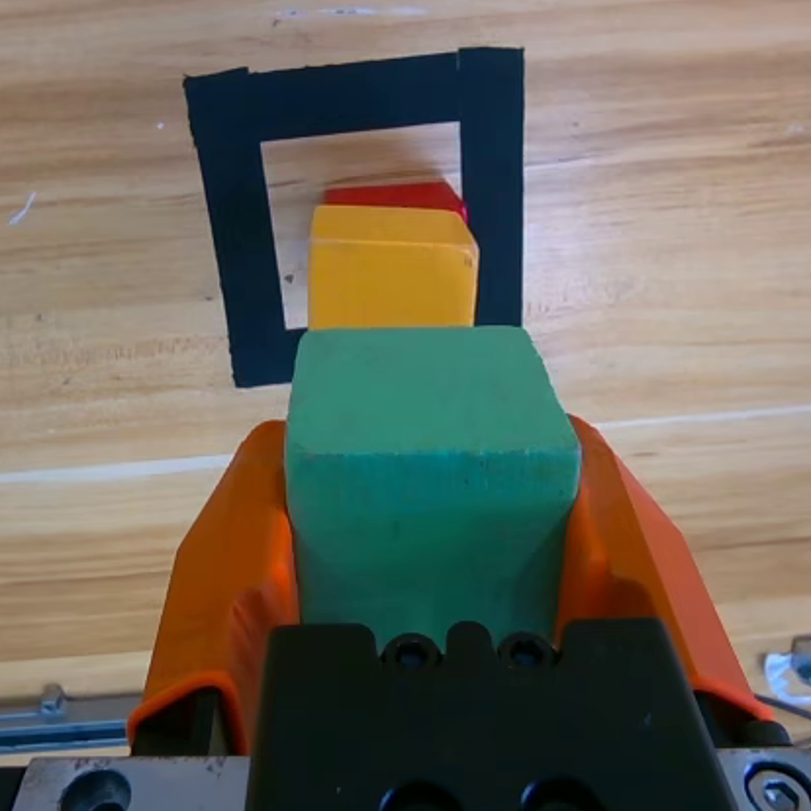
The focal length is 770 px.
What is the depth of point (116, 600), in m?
0.315
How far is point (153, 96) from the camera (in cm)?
23.3
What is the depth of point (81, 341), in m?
0.266
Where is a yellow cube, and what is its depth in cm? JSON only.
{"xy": [390, 267], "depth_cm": 17.4}
